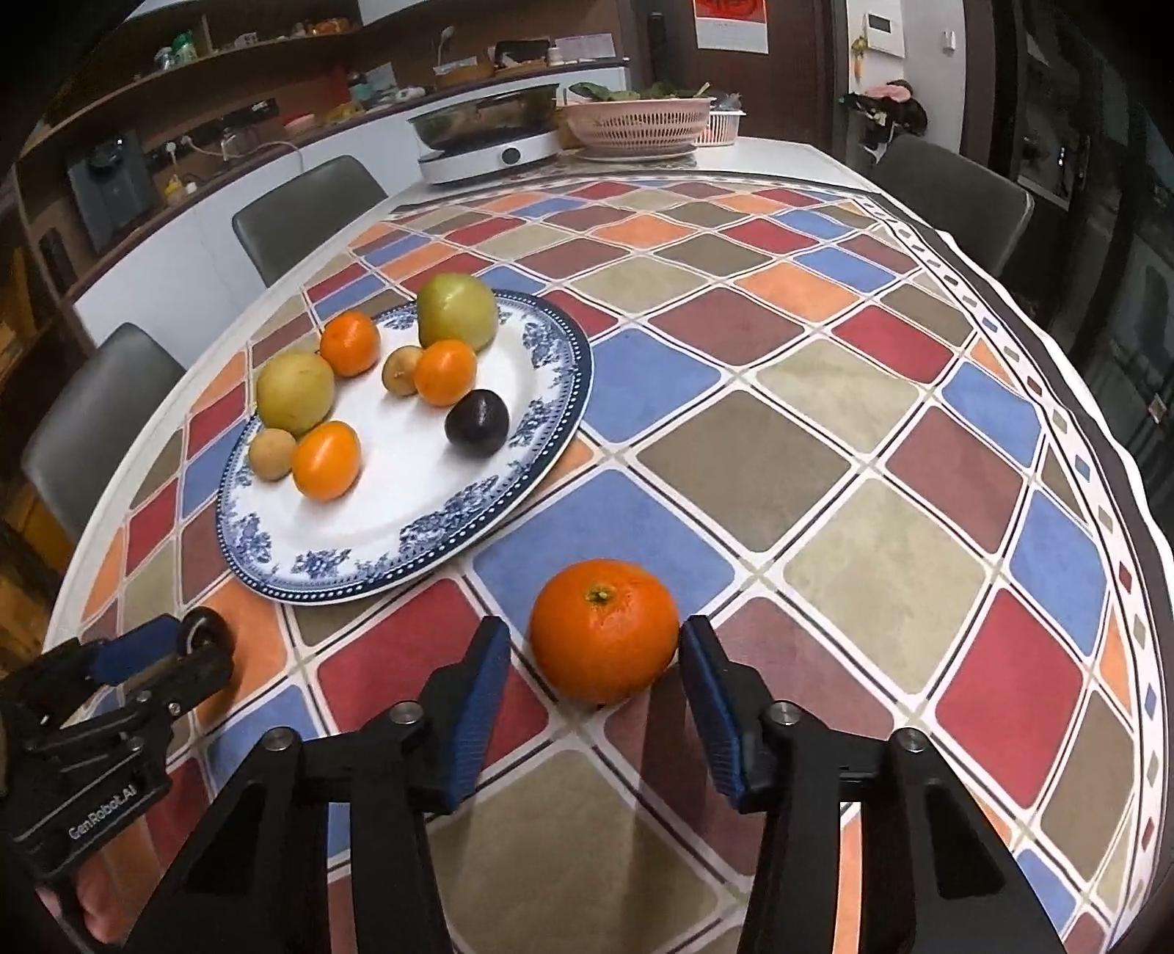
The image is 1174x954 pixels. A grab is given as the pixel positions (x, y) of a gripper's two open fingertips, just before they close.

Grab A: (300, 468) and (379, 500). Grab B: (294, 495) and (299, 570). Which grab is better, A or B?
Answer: A

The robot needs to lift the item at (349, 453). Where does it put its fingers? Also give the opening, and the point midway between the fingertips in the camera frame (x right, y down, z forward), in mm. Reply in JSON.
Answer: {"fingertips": [[303, 529], [371, 432]], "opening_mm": 59, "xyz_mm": [-119, -13, 185]}

